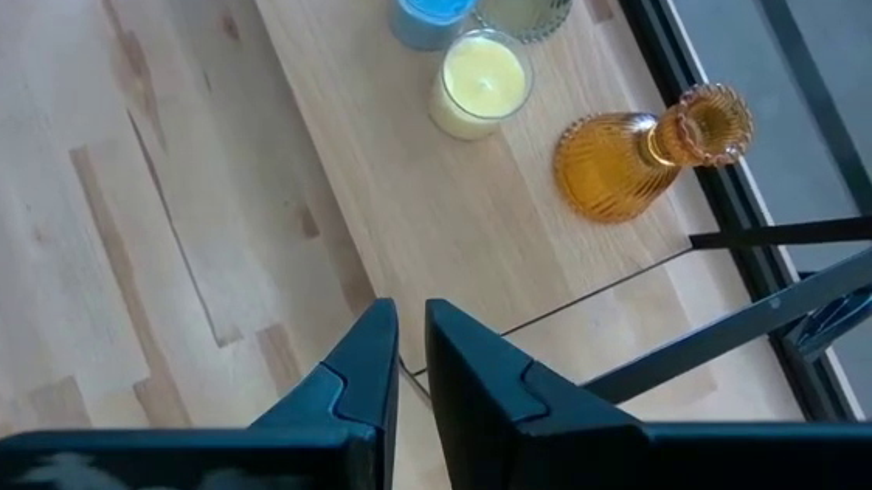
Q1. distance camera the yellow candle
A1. about 27.1 centimeters

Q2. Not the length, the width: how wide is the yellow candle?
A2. about 6.1 centimeters

